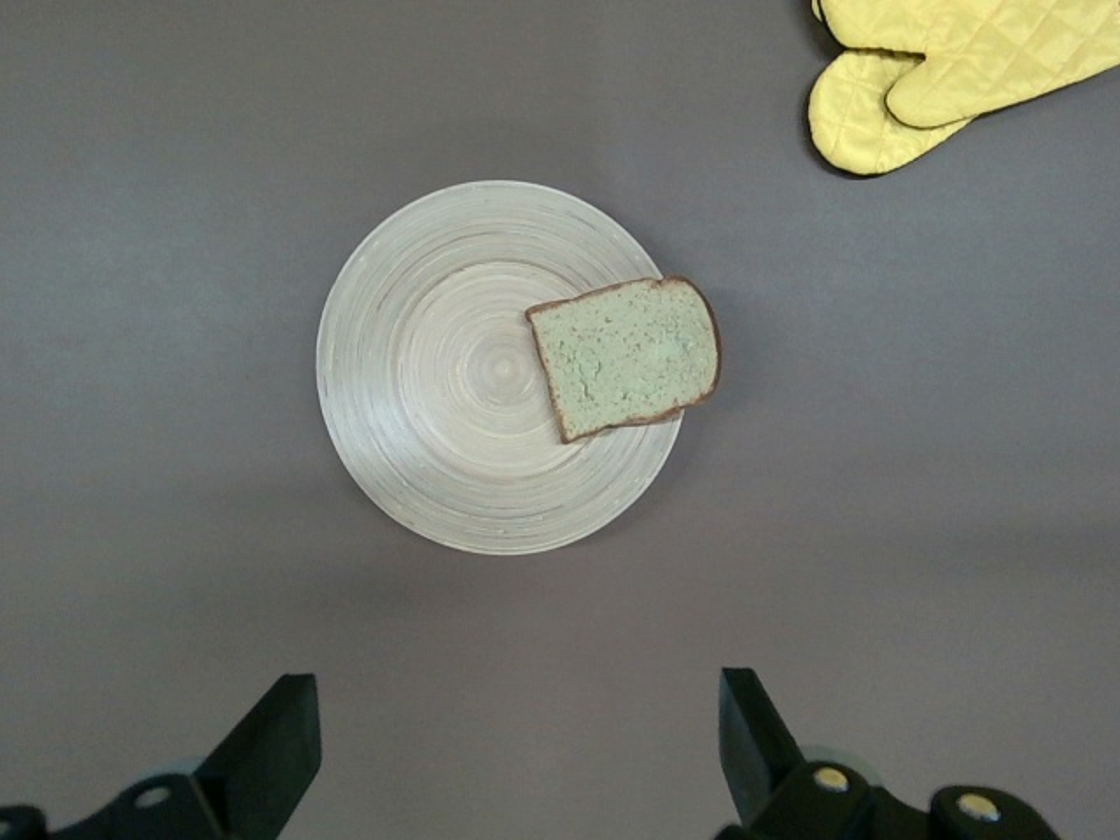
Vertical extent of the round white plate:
3.6 cm.
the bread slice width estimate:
14.0 cm.
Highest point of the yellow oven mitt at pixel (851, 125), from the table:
1.6 cm.
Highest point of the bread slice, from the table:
6.5 cm.
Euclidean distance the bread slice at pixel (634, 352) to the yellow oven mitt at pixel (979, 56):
34.9 cm.
